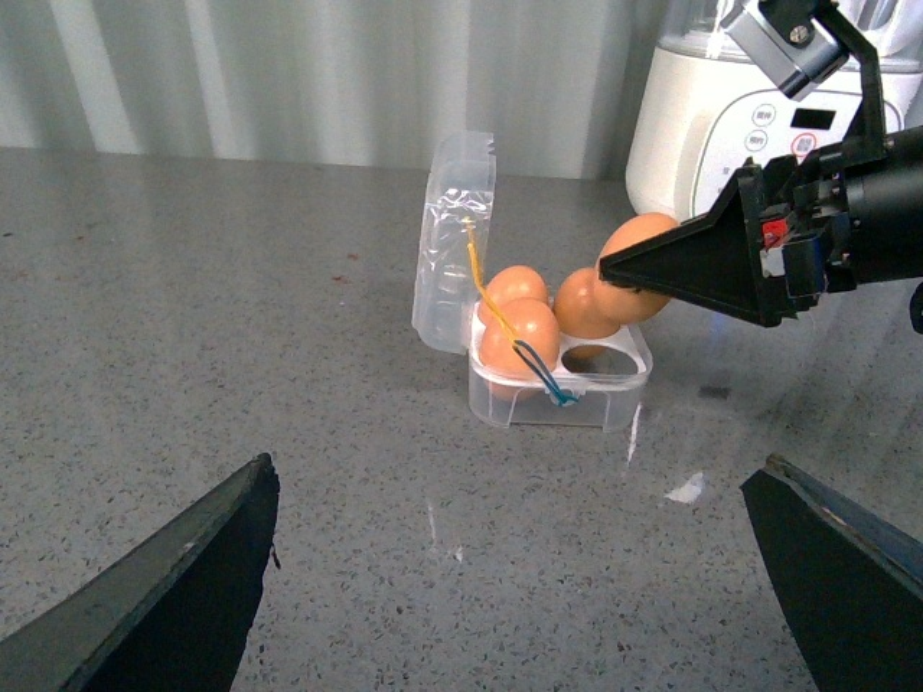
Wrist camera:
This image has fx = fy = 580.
Operator: How far to the side of the end effector does the egg seen at <629, 306> lie, in centimeters? Roughly is fine. Number only. Use signs: + is right.
Robot: 8
Operator: Give the along-axis distance from the fingertip plane to the egg seen at <629, 306>. Report lengths in centimeters. Roughly is fine. Number only.
Robot: 19
